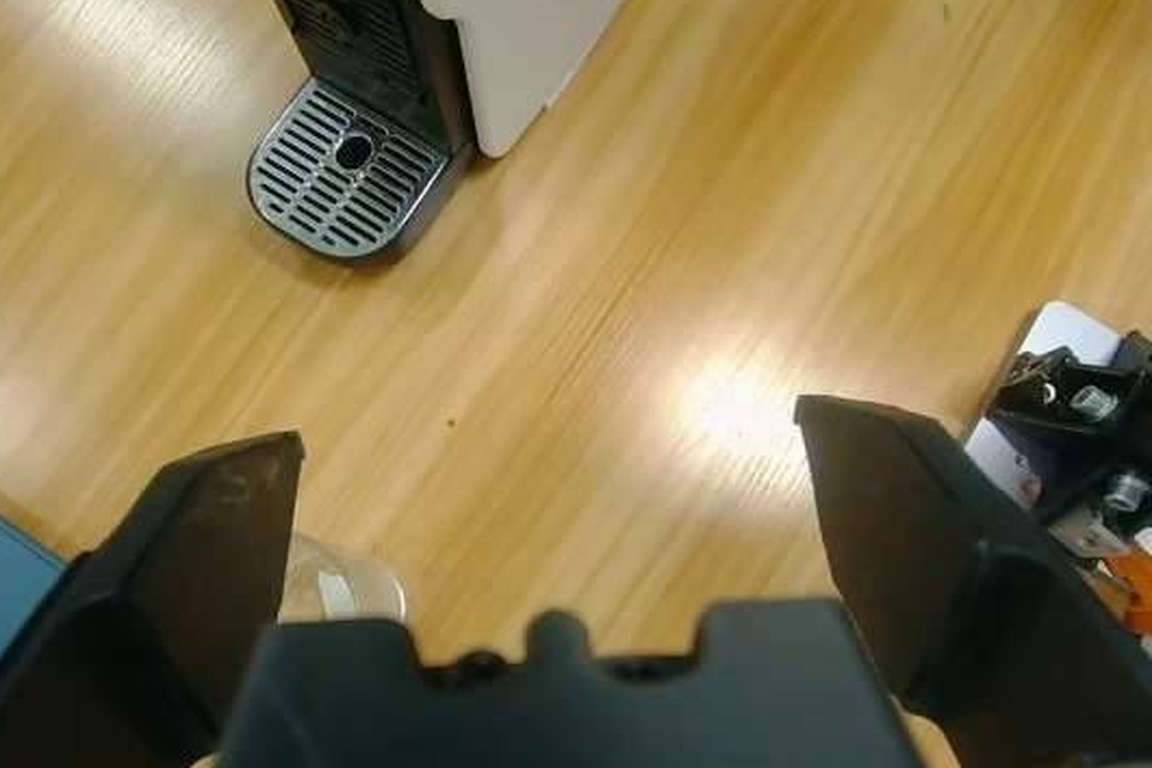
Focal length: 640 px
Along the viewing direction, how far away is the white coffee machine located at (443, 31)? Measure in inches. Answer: 9.6 in
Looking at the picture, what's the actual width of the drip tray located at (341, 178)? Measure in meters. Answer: 0.086 m
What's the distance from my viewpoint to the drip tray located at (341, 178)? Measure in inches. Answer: 12.3 in
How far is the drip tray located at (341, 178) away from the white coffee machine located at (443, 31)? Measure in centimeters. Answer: 9.3 cm
